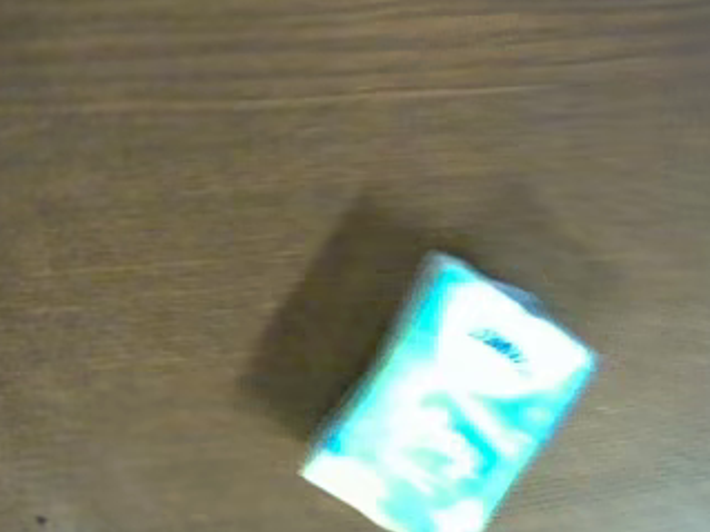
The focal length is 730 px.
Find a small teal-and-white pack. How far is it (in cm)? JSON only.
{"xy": [444, 424], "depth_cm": 20.2}
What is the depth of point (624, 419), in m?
0.234
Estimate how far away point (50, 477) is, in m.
0.232
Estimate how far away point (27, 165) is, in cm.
22.3
